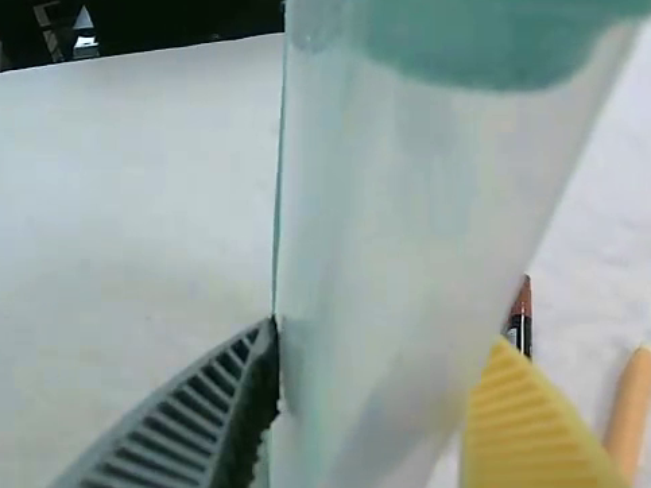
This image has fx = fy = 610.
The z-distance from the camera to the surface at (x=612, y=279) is 293 millimetres.
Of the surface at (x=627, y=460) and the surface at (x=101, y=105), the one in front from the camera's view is the surface at (x=627, y=460).
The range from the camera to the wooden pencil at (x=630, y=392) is 247 millimetres.
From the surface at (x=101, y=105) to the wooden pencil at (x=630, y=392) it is 344 millimetres.
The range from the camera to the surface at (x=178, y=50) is 445 millimetres.
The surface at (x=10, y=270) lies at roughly 304 millimetres from the camera.
